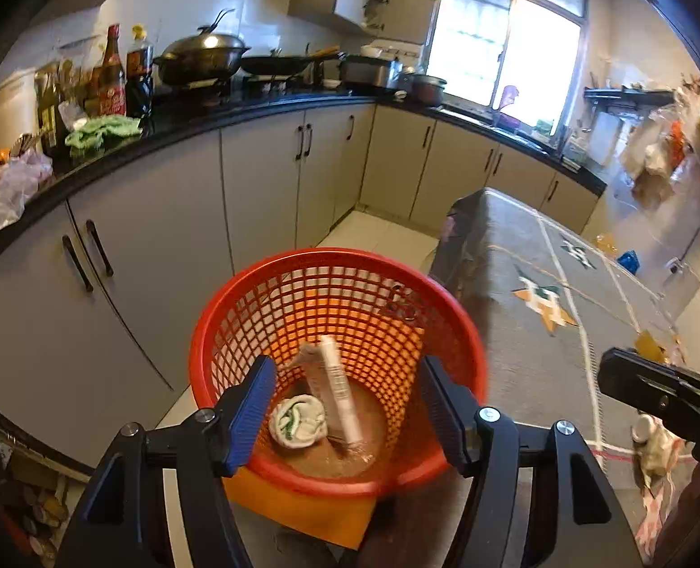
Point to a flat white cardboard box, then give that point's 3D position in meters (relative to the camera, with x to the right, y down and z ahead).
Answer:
(335, 388), at (-0.014, 0.102, 0.257)

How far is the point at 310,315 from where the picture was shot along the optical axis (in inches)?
10.90

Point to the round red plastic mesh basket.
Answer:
(336, 277)

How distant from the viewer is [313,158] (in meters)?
1.004

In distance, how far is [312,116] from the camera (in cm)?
85.6

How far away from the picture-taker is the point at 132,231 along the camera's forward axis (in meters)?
0.415

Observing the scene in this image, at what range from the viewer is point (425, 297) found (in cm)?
23.6

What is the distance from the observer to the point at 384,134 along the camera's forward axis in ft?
4.686

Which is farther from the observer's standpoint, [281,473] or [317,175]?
[317,175]

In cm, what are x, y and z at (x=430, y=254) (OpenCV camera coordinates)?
(47.0, -17.0, 155.3)

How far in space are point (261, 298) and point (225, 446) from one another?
18.1 cm

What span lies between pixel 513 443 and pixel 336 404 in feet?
0.715

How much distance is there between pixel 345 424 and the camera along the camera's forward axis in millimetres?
243

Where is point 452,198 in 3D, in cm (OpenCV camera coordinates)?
(60.5, -50.5, 149.8)

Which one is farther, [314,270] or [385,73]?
[385,73]

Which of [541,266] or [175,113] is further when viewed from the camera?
[175,113]

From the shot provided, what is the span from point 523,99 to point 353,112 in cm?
134.1

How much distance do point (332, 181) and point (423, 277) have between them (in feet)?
3.755

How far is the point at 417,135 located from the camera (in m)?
1.363
